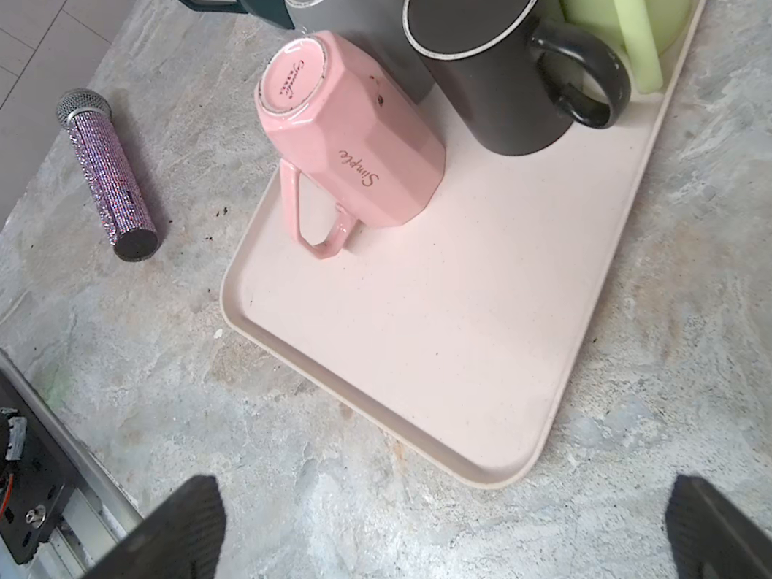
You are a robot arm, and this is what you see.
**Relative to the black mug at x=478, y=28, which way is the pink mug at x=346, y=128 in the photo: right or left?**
left

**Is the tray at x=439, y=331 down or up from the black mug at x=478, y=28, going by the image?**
down

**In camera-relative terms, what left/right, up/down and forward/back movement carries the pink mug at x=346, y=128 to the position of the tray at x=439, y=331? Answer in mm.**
right: 51 millimetres, down: 111 millimetres, forward: 37 millimetres

